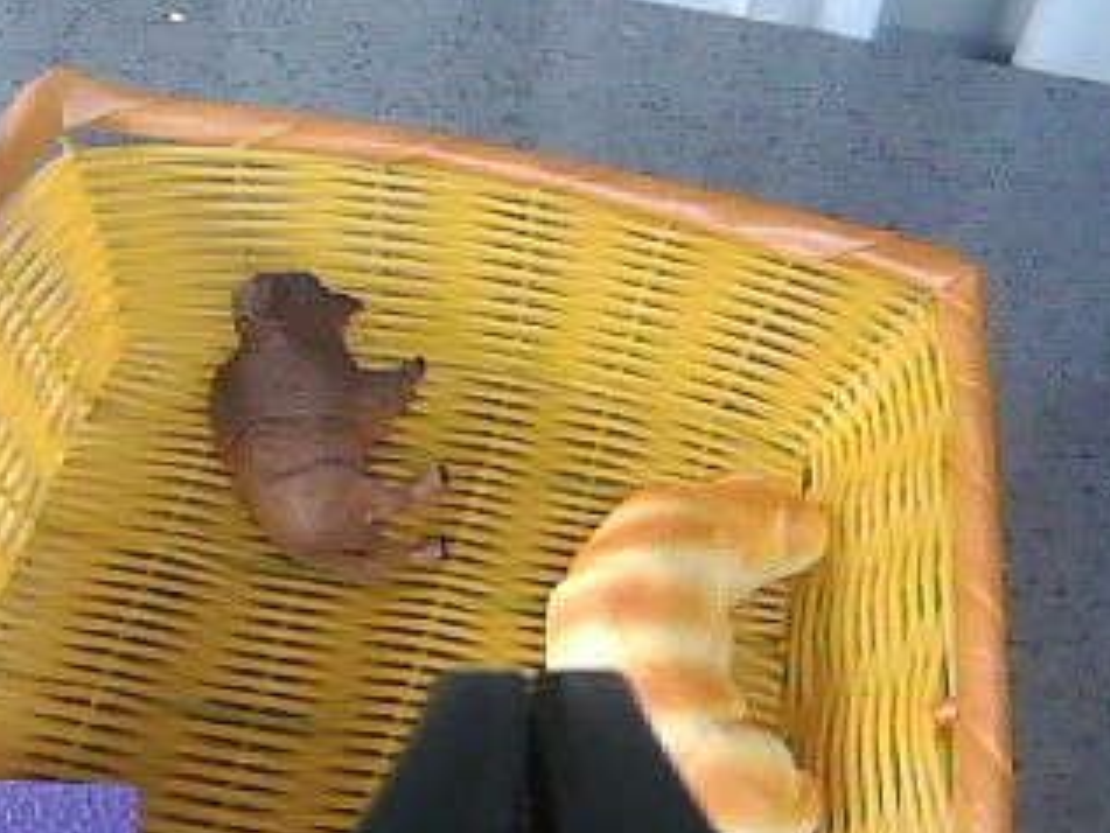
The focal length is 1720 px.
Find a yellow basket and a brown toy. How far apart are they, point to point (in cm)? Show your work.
Yellow basket: pixel (5, 575), depth ≈ 45.9 cm
Brown toy: pixel (302, 414), depth ≈ 47.6 cm
Difference in the image plane ≈ 8.7 cm
Depth difference = 47.6 - 45.9 = 1.7 cm
Total distance = √(difference in the image plane² + depth difference²) = √(8.7² + 1.7²) = 8.9 cm
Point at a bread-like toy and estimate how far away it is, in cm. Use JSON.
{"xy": [653, 589], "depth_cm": 44.2}
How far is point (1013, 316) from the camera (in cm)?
58.7
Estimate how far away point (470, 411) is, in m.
0.52
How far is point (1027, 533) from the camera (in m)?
0.53
